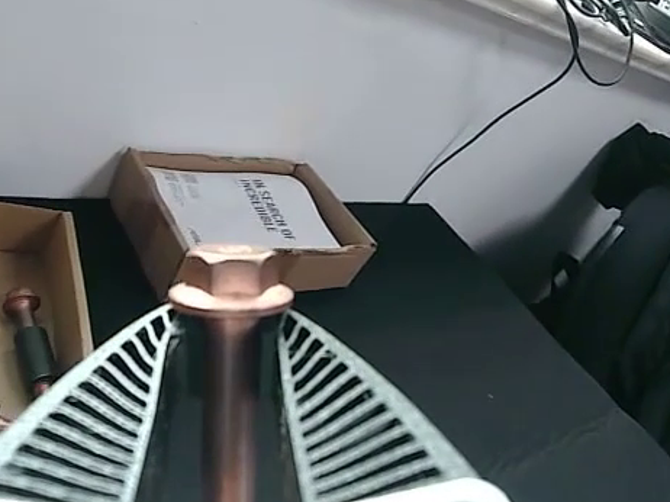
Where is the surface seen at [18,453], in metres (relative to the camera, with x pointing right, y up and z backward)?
(-0.042, -0.027, -0.086)

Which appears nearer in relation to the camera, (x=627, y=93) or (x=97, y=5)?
(x=97, y=5)

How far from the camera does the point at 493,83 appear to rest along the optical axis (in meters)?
0.719

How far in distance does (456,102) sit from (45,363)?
0.499 metres

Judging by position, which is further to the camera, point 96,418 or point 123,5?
point 123,5

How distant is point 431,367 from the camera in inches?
23.39

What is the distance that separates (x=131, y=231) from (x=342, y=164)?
0.807 ft

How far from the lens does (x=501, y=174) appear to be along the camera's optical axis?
2.831 feet

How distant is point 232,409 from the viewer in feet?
0.409

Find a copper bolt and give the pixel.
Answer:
[225, 454]

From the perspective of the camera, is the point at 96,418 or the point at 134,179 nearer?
the point at 96,418

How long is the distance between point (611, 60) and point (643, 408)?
49.6cm

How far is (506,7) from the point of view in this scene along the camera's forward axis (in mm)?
635

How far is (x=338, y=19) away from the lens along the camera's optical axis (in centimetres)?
52.8

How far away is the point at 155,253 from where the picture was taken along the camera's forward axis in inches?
18.84

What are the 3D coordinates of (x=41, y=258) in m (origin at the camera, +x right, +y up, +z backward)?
(-0.198, -0.006, -0.432)

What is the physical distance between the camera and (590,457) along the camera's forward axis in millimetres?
624

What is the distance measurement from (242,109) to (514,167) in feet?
1.489
